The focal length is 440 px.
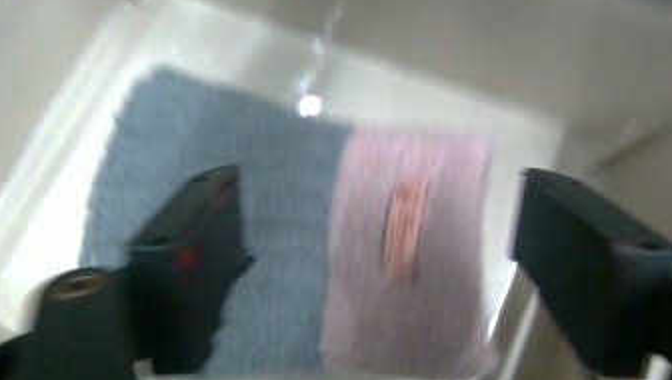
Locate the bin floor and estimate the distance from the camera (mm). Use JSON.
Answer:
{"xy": [247, 53], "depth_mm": 205}

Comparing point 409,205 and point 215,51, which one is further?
point 215,51

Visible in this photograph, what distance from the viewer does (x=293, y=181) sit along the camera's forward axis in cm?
15.7

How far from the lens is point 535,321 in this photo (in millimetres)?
163

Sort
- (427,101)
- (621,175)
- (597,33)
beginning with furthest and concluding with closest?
(427,101) > (621,175) > (597,33)

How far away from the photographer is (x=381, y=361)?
0.421 ft

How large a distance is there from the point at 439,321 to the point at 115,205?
0.131 metres

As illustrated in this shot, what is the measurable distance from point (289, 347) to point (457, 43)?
127mm

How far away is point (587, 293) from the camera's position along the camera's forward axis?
0.242 feet

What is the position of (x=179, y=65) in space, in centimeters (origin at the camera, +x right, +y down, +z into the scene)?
(-7.5, -6.0, 20.8)

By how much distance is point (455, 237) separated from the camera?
0.132 metres

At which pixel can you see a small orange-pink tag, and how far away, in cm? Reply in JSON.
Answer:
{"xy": [407, 229], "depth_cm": 13.3}

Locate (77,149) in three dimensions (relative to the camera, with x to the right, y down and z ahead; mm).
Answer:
(-121, -19, 203)

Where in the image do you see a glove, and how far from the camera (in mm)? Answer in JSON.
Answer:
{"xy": [317, 243], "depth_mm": 150}

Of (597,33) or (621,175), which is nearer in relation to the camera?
(597,33)

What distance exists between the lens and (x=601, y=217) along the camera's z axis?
75mm

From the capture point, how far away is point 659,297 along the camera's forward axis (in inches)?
2.61

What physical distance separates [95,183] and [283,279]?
90 mm

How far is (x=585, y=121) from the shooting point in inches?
6.65

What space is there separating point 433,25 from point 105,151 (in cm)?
14.0
